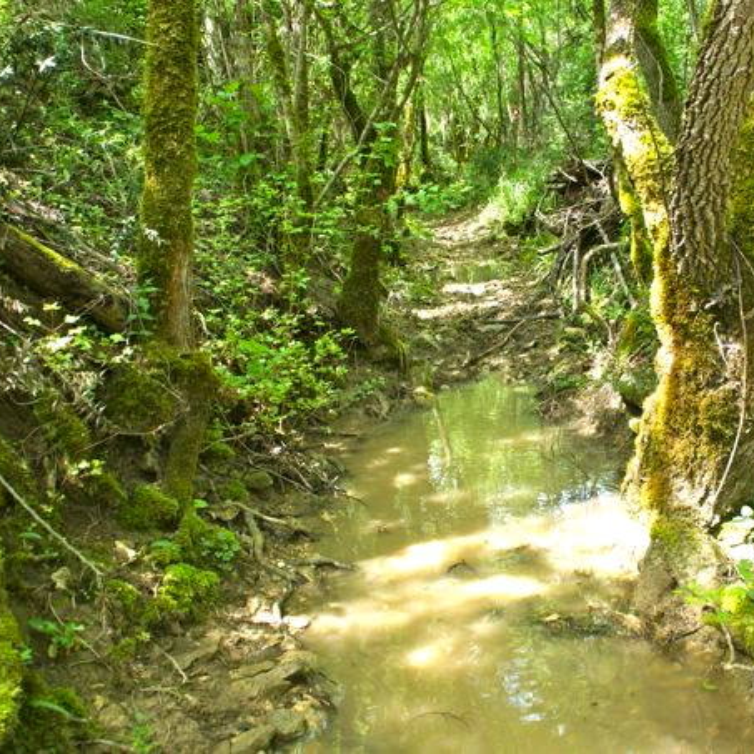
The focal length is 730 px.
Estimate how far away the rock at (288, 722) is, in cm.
341.0
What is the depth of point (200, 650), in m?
3.79
